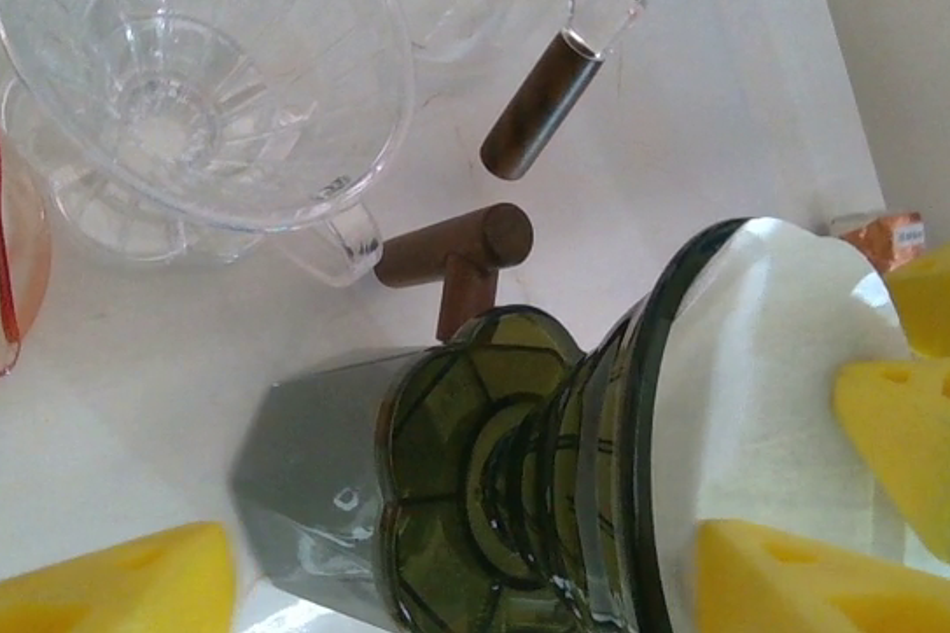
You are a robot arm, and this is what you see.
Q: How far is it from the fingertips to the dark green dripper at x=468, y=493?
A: around 7.8 cm
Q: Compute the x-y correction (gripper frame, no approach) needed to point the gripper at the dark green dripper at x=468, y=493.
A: right: 0.2 cm / down: 4.5 cm
